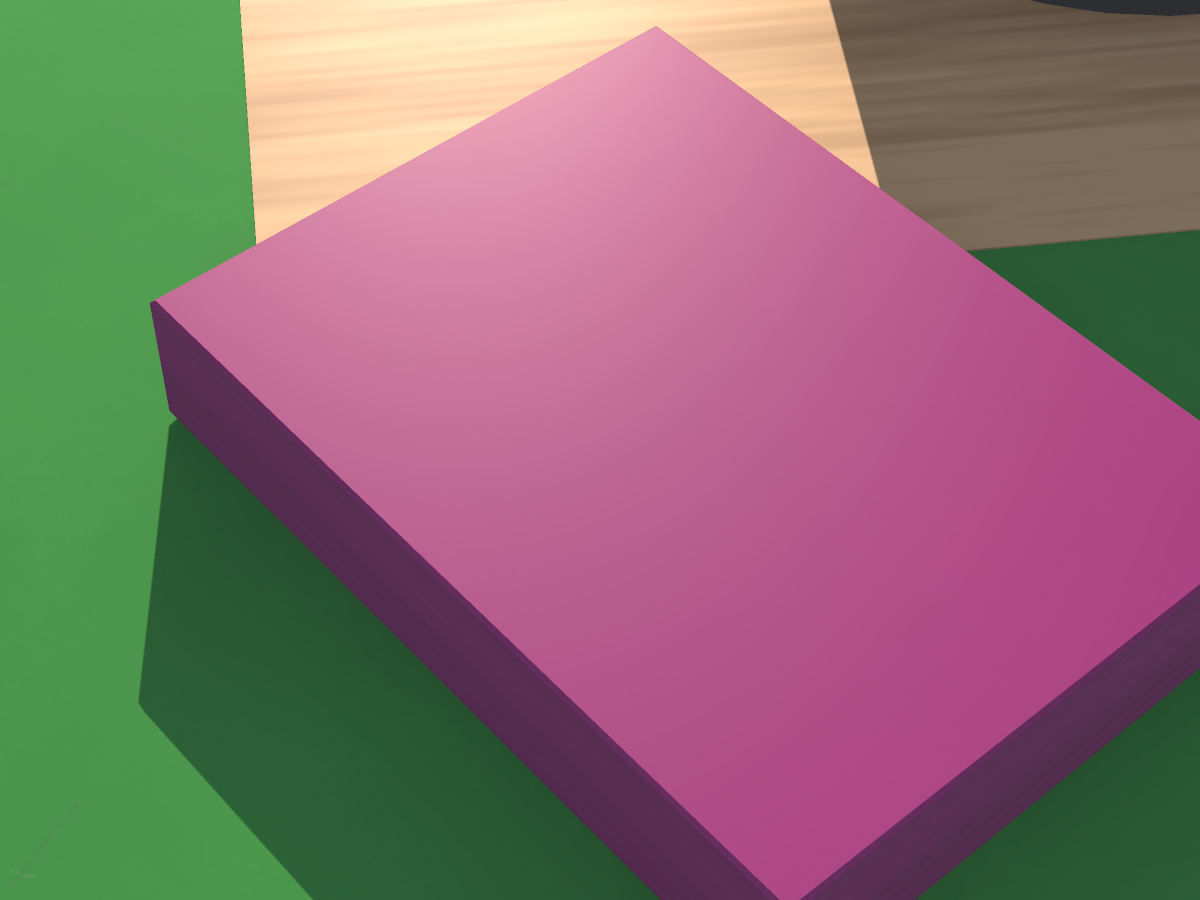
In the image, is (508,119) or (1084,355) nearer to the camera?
(1084,355)

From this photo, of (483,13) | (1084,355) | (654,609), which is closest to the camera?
(654,609)

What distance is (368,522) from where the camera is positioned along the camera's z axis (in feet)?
1.338

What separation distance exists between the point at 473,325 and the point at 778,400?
0.057 m

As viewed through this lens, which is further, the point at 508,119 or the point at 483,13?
the point at 483,13

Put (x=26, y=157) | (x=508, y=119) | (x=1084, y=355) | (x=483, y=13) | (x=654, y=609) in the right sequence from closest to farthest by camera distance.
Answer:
(x=654, y=609) < (x=1084, y=355) < (x=508, y=119) < (x=26, y=157) < (x=483, y=13)

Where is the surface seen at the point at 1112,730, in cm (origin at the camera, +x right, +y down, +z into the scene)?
(8.7, 4.8, 40.9)

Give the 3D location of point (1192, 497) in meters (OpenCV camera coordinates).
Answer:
(0.101, 0.008, 0.409)

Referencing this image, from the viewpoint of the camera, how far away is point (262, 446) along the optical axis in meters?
0.430

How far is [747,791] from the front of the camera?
369 mm

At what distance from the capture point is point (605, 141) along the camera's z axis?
0.468 meters

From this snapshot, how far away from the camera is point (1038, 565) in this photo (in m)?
0.399

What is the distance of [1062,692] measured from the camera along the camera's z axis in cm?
38.2

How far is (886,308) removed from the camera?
1.438 feet

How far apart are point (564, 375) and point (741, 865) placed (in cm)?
10.4

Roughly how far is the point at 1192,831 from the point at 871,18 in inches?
8.56

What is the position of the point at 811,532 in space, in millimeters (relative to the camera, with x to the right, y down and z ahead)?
(35, 14, 403)

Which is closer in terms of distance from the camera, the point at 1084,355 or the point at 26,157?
the point at 1084,355

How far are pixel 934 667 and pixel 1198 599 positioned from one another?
0.049m

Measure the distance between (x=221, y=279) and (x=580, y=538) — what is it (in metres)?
0.090

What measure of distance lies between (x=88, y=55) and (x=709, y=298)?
173mm

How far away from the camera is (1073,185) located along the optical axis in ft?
1.662

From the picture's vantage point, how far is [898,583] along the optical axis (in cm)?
39.6
